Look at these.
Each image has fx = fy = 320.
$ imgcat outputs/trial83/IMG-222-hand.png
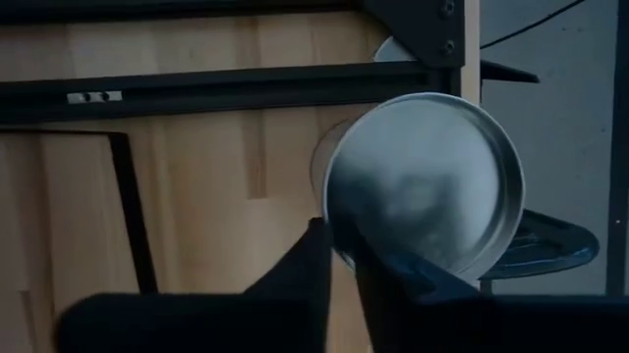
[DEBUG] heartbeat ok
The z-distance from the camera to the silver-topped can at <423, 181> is 10.9cm.
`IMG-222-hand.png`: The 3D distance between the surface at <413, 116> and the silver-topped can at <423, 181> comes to 2.3cm.
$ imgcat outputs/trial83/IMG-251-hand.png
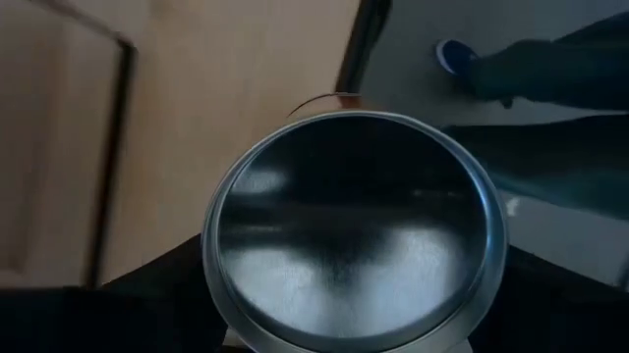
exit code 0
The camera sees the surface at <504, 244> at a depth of 7.8cm.
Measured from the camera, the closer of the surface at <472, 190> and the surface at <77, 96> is the surface at <472, 190>.
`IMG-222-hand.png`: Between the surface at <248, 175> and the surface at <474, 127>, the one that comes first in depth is the surface at <474, 127>.
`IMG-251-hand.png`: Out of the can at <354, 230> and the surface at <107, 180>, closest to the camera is the can at <354, 230>.
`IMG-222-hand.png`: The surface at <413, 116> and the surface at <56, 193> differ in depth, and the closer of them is the surface at <413, 116>.
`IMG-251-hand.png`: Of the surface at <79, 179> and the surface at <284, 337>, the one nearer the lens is the surface at <284, 337>.
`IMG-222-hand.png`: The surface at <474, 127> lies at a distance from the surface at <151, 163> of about 17.5cm.
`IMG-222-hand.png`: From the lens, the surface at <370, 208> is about 10.8cm away.
